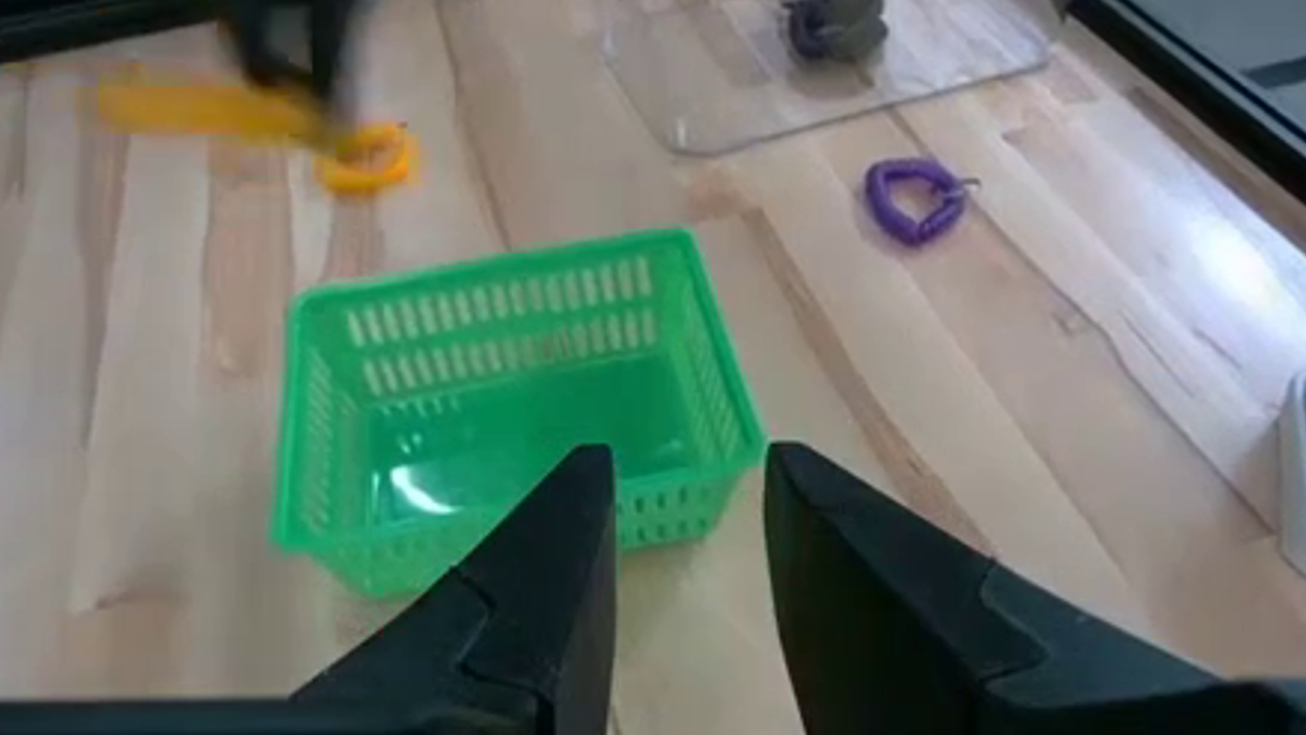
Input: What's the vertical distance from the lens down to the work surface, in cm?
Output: The camera is at 30.1 centimetres.
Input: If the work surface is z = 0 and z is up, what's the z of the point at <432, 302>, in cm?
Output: Its height is 4.5 centimetres.
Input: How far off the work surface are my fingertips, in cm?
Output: The tips are 20.8 centimetres up.
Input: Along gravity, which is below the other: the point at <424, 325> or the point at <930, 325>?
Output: It's the point at <930, 325>.
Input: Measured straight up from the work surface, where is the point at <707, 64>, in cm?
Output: Its height is 5.0 centimetres.
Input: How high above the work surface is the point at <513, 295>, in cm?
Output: Its height is 4.2 centimetres.
